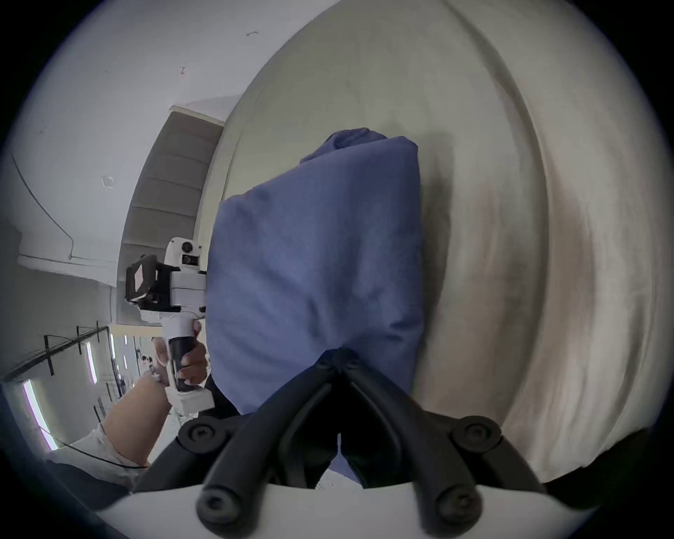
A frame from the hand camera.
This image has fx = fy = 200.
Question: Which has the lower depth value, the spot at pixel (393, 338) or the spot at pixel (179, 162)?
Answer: spot at pixel (393, 338)

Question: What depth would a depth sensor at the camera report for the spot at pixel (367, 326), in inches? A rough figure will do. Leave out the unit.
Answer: 4

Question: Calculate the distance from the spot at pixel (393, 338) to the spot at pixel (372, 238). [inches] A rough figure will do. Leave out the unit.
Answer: 2

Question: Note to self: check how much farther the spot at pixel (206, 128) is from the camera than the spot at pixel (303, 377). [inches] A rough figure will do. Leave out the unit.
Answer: 28

